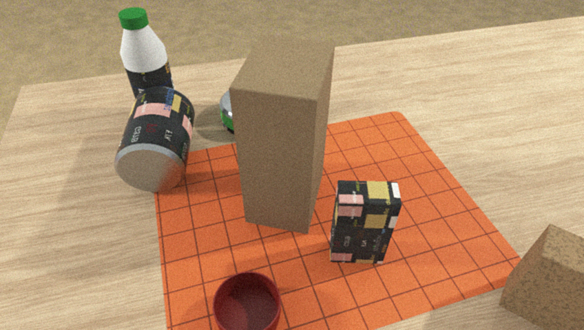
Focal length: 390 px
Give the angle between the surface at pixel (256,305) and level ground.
0 degrees
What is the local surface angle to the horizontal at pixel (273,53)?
0 degrees
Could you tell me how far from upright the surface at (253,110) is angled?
0 degrees
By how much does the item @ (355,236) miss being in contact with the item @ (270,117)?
2 centimeters
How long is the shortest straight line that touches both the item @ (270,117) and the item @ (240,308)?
7 centimeters
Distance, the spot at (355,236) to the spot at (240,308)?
12 centimeters
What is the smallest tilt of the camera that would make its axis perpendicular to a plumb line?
46 degrees
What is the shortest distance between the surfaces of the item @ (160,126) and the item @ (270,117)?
8 centimeters
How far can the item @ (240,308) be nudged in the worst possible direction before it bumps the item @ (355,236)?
6 centimeters
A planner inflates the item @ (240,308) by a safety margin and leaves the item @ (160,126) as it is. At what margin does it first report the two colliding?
14 centimeters
